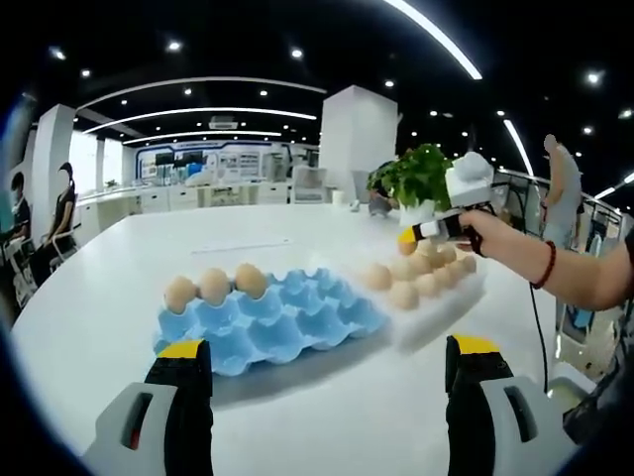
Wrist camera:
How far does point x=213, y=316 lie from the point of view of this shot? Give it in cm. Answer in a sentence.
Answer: The estimated depth of point x=213, y=316 from the camera is 19.5cm.
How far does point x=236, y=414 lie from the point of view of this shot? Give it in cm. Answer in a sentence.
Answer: The estimated depth of point x=236, y=414 from the camera is 11.6cm.
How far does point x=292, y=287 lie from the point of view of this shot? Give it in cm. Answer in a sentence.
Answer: The estimated depth of point x=292, y=287 from the camera is 26.7cm.
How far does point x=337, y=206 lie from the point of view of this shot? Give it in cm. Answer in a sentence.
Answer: The estimated depth of point x=337, y=206 from the camera is 117.5cm.
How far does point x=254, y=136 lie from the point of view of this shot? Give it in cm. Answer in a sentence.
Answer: The estimated depth of point x=254, y=136 from the camera is 572.0cm.
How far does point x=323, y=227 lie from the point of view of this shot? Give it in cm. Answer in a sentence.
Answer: The estimated depth of point x=323, y=227 from the camera is 70.9cm.
